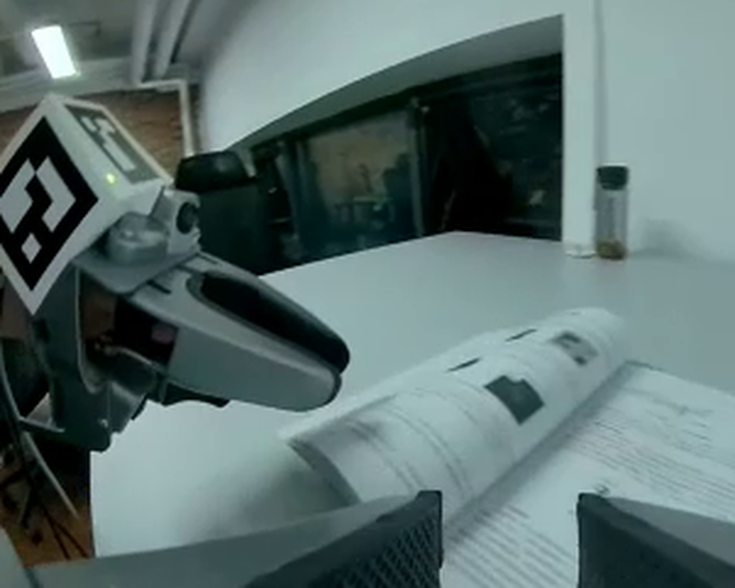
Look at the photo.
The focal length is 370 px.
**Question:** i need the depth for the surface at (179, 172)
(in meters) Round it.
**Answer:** 1.7 m

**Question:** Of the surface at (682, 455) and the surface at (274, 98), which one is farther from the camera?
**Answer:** the surface at (274, 98)

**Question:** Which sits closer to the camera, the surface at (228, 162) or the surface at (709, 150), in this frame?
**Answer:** the surface at (709, 150)

